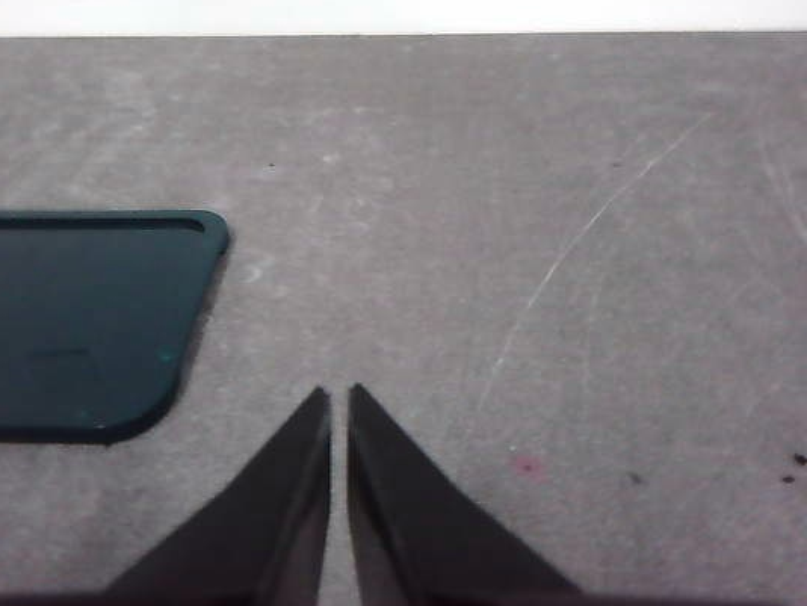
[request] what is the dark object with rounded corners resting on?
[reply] a scuffed grey surface
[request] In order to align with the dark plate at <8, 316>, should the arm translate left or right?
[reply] left
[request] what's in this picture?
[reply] a robot gripper is over a scuffed grey surface, with a dark, shallow tray-like object with rounded corners partly in view at the left.
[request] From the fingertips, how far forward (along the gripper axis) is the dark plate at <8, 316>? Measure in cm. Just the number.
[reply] 18.8
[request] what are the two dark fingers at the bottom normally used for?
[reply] they're used for gripping and picking things up.
